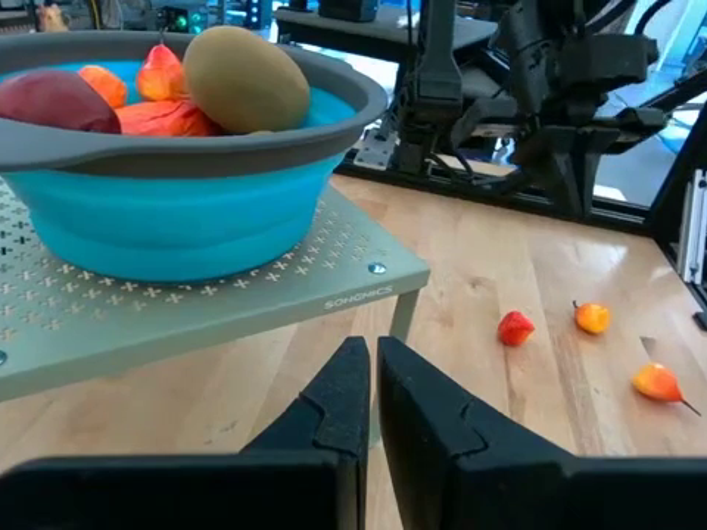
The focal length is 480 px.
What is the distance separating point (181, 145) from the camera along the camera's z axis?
0.139m

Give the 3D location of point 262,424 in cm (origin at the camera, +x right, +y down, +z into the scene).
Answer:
(-6.5, 11.5, 33.7)

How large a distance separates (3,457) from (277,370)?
191 mm

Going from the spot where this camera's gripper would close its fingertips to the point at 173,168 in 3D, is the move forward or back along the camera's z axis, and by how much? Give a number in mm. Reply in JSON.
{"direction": "forward", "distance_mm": 37}

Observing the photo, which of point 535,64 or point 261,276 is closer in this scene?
point 261,276

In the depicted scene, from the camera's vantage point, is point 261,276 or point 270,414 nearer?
point 261,276

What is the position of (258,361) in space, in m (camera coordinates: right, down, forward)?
(-0.079, 0.080, 0.389)

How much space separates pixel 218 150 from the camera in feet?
0.472

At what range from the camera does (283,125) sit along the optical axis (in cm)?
26.3

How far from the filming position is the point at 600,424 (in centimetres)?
38.7

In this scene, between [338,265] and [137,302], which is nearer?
[137,302]

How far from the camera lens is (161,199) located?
0.516ft

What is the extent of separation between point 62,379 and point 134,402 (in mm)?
184

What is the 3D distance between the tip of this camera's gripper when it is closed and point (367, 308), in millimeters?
361

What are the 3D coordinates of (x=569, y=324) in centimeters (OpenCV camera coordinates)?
(21.7, 6.0, 49.4)

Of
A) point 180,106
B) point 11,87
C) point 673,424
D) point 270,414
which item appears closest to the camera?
point 11,87

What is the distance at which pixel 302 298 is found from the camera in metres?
0.219

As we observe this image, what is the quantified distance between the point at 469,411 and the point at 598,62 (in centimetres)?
38.6

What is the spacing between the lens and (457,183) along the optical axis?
0.721 metres

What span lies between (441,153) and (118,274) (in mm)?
619

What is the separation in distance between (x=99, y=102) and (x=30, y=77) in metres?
0.024

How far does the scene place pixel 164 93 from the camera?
268mm

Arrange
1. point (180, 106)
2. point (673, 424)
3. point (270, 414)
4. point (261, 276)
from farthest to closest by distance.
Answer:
point (673, 424)
point (270, 414)
point (180, 106)
point (261, 276)

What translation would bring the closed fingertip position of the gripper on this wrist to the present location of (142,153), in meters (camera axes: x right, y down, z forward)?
(-0.067, -0.054, 0.029)

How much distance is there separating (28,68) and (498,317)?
0.430 m

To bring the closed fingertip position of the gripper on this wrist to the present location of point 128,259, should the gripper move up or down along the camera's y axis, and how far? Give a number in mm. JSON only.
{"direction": "up", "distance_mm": 22}

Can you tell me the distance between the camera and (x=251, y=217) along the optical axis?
0.607 ft
